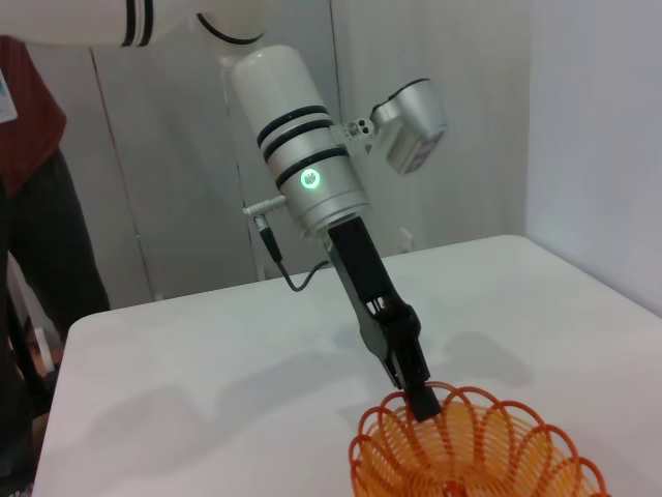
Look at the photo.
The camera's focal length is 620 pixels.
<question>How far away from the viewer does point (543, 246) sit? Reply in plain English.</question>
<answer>From the lens, point (543, 246) is about 855 millimeters away.</answer>
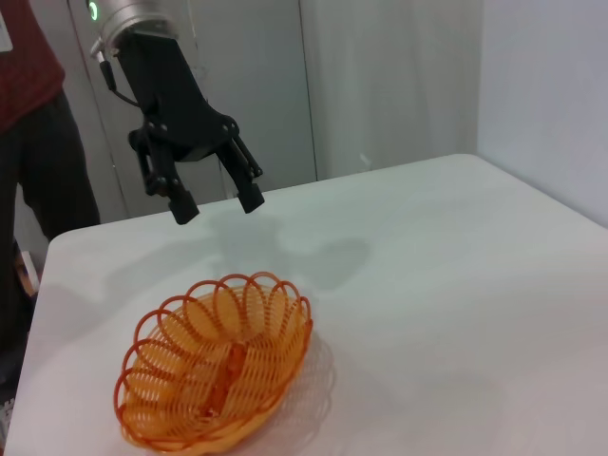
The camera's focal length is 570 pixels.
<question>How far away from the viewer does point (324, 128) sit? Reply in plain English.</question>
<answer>From the lens, point (324, 128) is about 1813 millimeters away.</answer>
